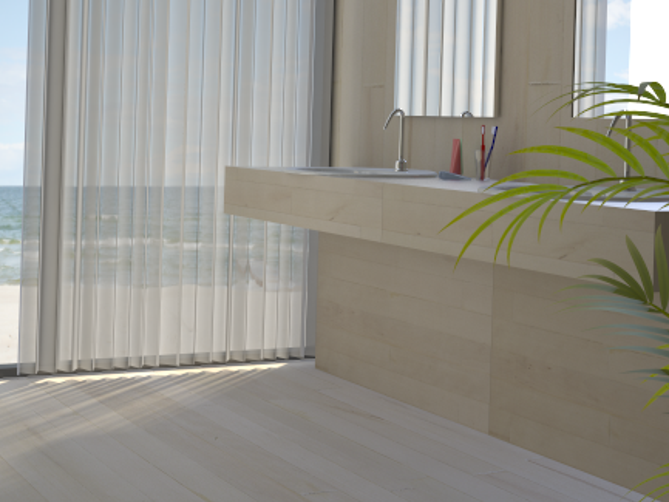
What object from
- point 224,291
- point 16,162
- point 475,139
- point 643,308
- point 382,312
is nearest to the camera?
point 643,308

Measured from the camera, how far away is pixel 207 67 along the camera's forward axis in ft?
16.8

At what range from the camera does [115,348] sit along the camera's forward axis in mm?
5073

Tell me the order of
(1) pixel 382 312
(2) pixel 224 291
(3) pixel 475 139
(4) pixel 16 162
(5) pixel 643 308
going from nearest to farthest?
(5) pixel 643 308 → (3) pixel 475 139 → (1) pixel 382 312 → (2) pixel 224 291 → (4) pixel 16 162

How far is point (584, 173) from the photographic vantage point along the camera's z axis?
402 cm

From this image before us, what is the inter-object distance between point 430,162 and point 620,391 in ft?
4.48

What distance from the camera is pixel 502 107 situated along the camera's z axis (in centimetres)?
438

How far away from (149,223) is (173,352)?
1.60 feet

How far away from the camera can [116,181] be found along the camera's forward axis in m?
4.95

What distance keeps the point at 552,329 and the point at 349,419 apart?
81 centimetres

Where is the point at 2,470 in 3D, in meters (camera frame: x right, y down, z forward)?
(-0.88, 0.57, 3.71)

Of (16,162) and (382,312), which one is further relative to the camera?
(16,162)

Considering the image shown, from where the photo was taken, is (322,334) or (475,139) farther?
(322,334)

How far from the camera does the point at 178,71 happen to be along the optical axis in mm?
5045

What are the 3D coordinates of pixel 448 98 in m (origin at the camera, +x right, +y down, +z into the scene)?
(0.39, -0.52, 4.63)

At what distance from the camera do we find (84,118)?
194 inches

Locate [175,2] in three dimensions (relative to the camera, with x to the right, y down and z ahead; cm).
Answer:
(-59, -92, 503)

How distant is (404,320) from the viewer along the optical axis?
472 centimetres

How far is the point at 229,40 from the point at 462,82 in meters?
1.03

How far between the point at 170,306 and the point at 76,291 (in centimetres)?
36

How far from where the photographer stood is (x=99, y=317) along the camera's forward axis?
5028mm

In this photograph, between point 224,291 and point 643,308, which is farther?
point 224,291

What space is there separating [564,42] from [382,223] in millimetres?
782
